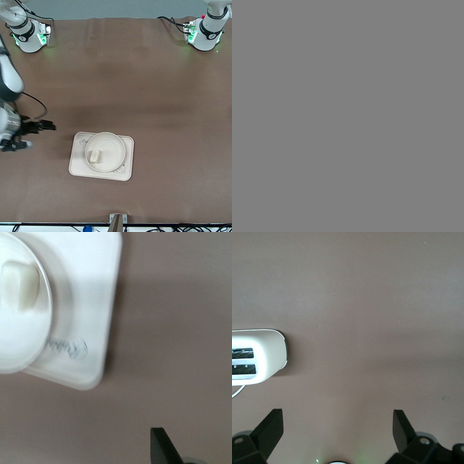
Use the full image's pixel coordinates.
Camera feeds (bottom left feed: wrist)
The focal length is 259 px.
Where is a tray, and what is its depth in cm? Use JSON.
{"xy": [90, 264], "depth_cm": 31.8}
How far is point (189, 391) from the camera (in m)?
0.307
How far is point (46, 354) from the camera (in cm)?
37.4
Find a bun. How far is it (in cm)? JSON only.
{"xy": [19, 285], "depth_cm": 35.0}
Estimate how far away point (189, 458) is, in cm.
32.3
